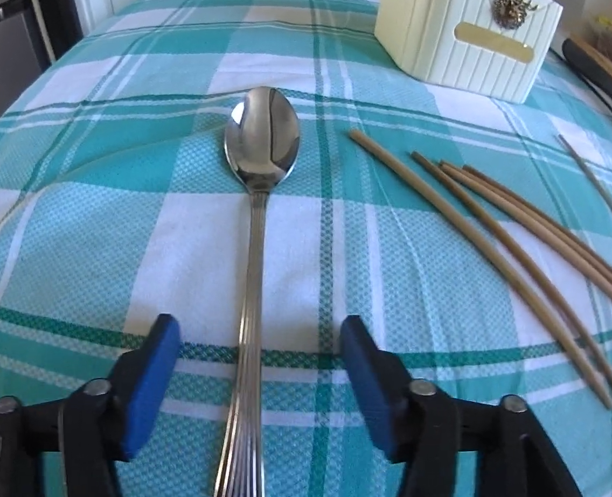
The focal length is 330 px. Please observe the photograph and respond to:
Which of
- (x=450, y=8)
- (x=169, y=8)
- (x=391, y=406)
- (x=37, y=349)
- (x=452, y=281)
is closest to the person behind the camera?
(x=391, y=406)

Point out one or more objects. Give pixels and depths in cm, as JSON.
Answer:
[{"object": "steel spoon", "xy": [254, 258], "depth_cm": 14.1}, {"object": "cream ribbed utensil holder", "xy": [465, 38], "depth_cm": 22.1}, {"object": "teal checked tablecloth", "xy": [44, 216], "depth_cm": 13.6}]

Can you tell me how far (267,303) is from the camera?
132 mm

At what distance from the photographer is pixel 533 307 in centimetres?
14.4

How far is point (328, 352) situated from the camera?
12.3 cm

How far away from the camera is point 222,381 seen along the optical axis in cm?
11.2

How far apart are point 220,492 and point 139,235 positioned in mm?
116

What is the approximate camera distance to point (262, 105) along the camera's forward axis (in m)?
0.174

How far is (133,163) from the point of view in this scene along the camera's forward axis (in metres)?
0.164

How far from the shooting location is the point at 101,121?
0.609 feet

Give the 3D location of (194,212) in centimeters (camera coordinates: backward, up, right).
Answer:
(-15.2, 1.7, -5.3)

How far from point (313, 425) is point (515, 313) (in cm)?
11.3

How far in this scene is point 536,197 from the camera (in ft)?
0.638

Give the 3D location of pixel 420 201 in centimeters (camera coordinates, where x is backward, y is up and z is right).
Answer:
(-17.4, 2.5, 6.3)

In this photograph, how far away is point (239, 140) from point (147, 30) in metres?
0.262

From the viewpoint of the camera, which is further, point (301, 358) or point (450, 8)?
point (450, 8)

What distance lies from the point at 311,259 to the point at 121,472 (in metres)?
0.117

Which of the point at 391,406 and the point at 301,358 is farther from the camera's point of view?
the point at 301,358
